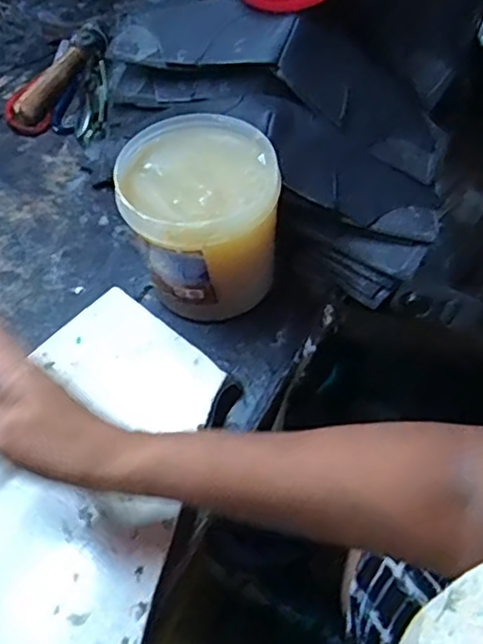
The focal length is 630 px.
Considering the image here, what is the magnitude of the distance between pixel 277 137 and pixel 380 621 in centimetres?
41.6

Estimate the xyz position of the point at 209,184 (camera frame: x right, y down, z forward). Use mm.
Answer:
(-24, -104, 471)

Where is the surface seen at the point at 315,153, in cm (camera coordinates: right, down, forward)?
(6.3, -14.4, 53.2)

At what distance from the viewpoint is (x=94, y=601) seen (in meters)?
0.402

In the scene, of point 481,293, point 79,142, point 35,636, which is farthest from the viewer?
point 481,293

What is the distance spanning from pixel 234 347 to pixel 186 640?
738mm

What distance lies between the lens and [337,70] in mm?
537

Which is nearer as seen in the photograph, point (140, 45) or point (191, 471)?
point (191, 471)

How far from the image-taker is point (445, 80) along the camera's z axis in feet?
2.016

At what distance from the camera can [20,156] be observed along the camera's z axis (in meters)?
0.672

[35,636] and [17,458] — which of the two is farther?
[35,636]

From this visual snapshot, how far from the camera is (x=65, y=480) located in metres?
0.349

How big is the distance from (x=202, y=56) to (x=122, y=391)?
29.4 centimetres

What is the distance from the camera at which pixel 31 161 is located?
0.667 metres

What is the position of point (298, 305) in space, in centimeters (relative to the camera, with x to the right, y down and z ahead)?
(5.0, -1.5, 54.9)

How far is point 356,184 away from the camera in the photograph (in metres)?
0.547

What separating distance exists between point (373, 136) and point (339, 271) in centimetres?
13.1

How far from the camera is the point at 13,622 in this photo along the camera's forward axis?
1.313 ft

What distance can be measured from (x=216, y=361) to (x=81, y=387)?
4.19 inches

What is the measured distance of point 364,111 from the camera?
1.833 ft

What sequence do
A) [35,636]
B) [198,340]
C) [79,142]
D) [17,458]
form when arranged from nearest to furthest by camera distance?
[17,458], [35,636], [198,340], [79,142]

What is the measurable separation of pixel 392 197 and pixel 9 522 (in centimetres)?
39.8
